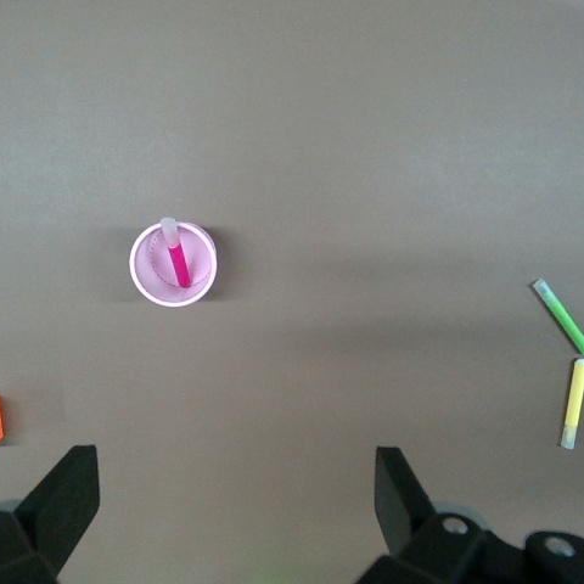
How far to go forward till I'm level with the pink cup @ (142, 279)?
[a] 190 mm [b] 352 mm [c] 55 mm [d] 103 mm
b
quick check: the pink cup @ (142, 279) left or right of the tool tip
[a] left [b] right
a
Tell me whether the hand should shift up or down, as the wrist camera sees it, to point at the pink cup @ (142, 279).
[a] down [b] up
b
